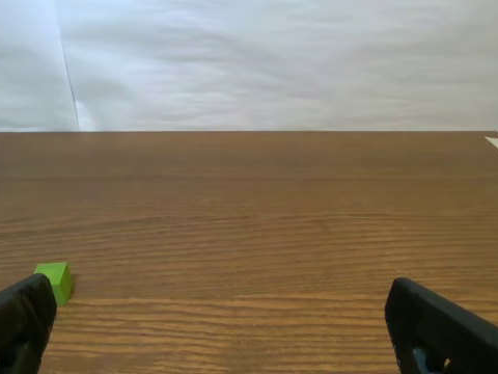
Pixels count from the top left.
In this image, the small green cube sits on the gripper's left.
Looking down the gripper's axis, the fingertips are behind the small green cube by 156 millimeters.
